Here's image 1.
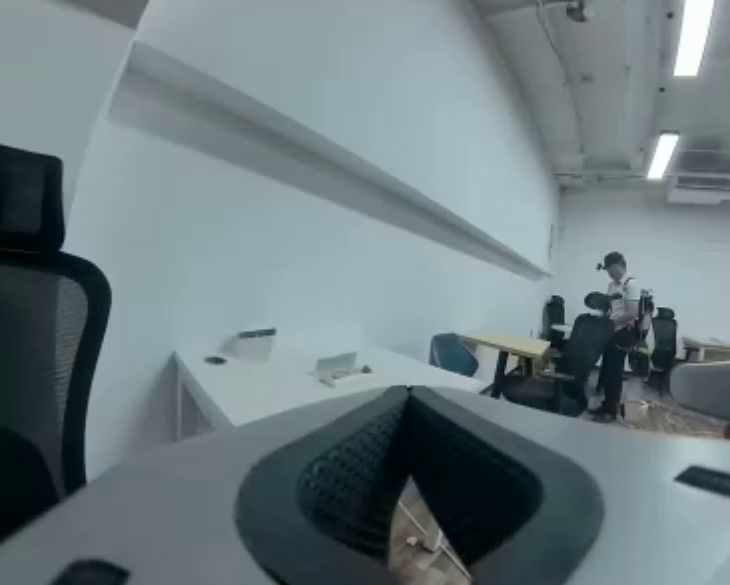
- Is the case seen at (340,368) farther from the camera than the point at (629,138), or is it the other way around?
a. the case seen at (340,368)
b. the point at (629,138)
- b. the point at (629,138)
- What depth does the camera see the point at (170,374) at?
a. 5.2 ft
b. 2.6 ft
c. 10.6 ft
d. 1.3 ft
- b. 2.6 ft
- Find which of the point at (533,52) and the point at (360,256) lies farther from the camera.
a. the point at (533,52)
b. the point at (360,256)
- a. the point at (533,52)
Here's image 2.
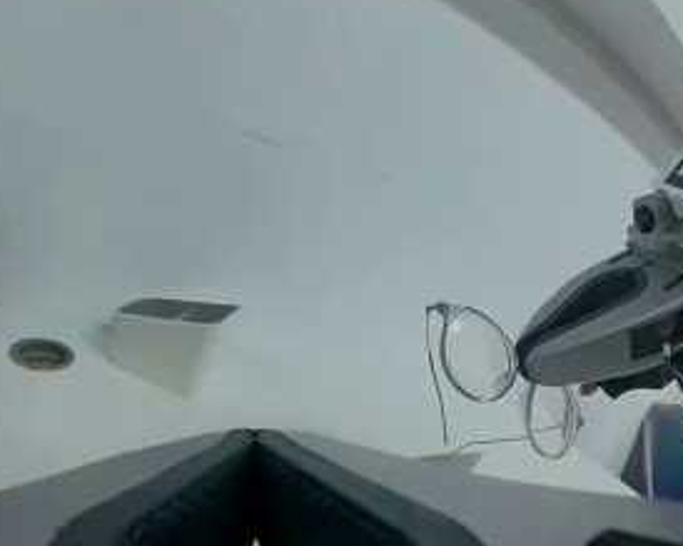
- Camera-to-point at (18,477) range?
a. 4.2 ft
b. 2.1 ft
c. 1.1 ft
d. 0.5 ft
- d. 0.5 ft
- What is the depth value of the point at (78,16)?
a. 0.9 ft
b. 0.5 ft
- a. 0.9 ft
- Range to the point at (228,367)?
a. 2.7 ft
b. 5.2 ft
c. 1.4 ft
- c. 1.4 ft
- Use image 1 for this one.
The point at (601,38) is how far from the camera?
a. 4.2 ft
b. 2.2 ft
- a. 4.2 ft
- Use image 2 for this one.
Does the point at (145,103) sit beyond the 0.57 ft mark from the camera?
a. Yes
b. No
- a. Yes
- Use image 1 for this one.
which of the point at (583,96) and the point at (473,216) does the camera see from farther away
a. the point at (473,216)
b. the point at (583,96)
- b. the point at (583,96)
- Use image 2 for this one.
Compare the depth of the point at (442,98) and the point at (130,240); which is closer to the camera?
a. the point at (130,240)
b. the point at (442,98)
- a. the point at (130,240)
